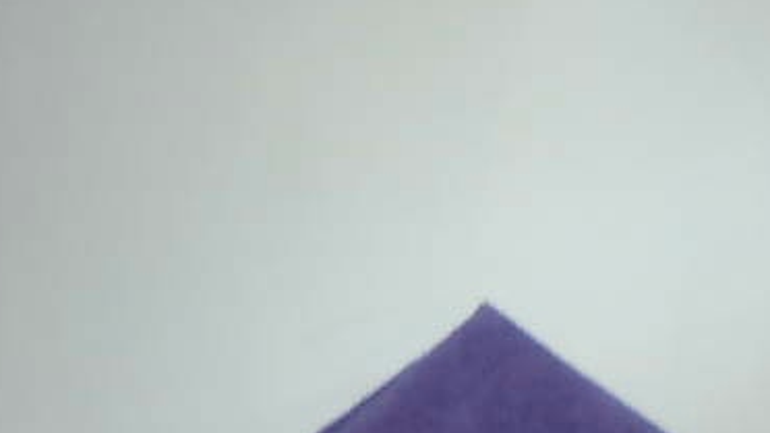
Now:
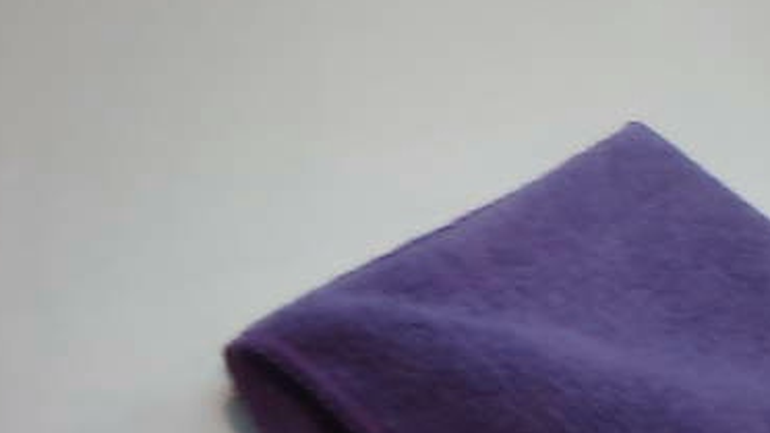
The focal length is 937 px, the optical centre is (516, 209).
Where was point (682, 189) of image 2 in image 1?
[514, 360]
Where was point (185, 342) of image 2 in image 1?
out of view
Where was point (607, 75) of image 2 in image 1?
[465, 257]
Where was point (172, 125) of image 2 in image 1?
[137, 359]
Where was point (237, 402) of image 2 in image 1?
out of view
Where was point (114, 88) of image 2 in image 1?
[90, 334]
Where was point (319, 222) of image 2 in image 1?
[252, 422]
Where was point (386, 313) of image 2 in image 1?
out of view
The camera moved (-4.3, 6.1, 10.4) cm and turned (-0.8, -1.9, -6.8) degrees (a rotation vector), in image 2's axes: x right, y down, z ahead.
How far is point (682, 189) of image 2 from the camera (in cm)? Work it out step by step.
Match in image 1: (514, 360)
Lens distortion: small
With the camera's turn undone = (514, 360) rotated by (0.8, 1.9, 6.8) degrees = (528, 347)
Disparity in y = 347 - 189 = 158 px
Pixels from centre = 347 - 209 = 138 px
Depth = (focal length * move down - pixels from centre * move ahead) / disparity = (937 * 6.1 - 138 * 10.4) / 158 = (5715.7 - 1435.2) / 158 = 4280.5 / 158 = 27.1 cm
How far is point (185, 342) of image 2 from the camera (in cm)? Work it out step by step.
Match in image 1: out of view, so can't triangulate
Estimated depth: about 22.8 cm
